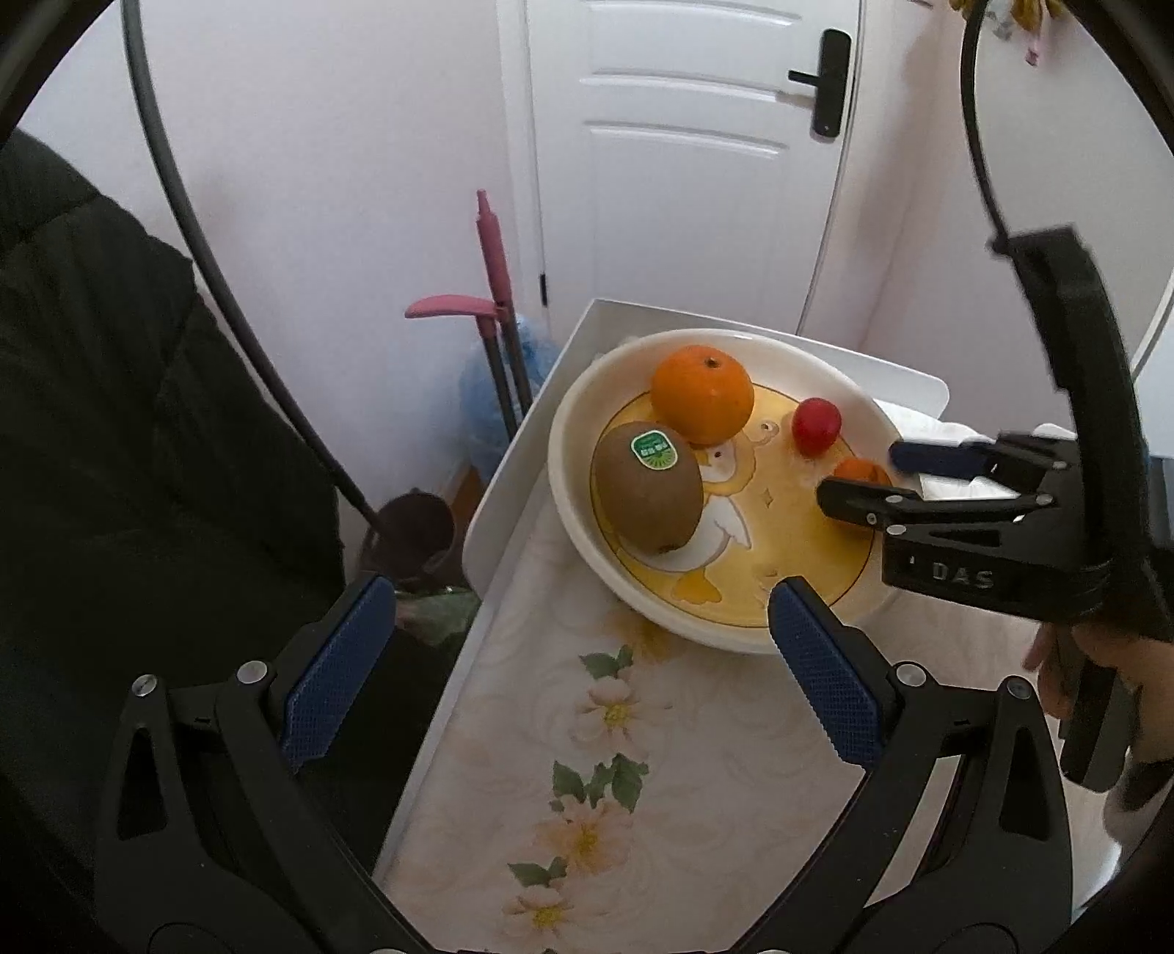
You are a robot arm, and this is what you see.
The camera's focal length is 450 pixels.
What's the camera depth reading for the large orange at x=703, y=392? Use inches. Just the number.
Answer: 8.6
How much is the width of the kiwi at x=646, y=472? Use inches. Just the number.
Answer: 1.8
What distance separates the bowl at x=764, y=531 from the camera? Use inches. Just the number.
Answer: 8.3
